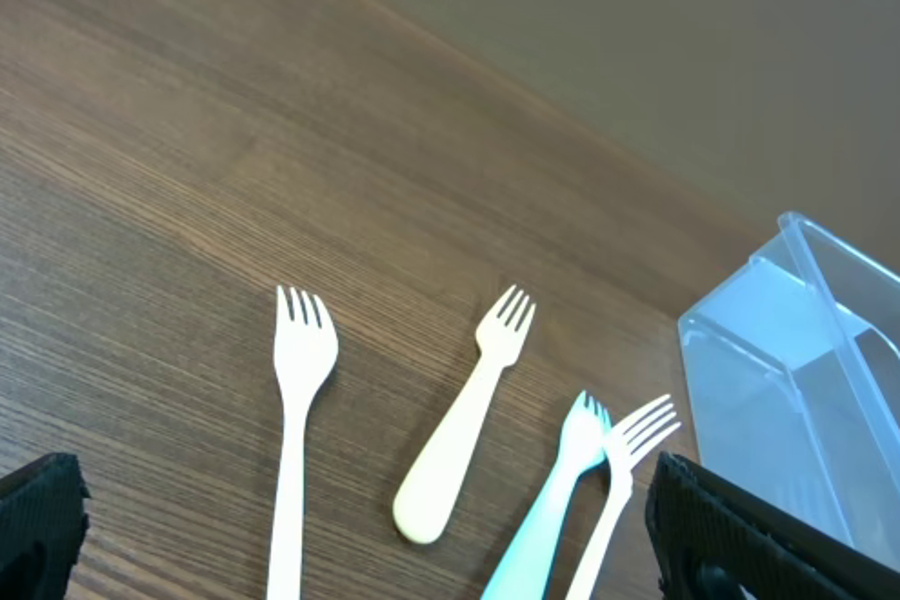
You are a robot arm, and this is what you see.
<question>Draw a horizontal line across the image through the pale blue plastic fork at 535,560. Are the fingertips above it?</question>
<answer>Yes.</answer>
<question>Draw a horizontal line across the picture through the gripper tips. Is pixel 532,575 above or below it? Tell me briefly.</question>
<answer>In the picture, pixel 532,575 is below the gripper tips.</answer>
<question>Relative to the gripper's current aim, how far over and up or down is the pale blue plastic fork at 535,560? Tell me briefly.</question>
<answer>It needs 6.8cm right and 13.6cm down.</answer>
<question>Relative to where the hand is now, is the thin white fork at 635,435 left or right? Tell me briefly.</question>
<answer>Right, no doubt.</answer>
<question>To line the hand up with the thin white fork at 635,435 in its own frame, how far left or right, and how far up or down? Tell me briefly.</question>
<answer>Shift 13.6cm right and 13.2cm down.</answer>
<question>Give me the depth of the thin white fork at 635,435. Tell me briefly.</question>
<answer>29.6cm from the camera.</answer>
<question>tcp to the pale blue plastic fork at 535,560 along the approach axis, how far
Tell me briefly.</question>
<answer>9.1cm forward.</answer>
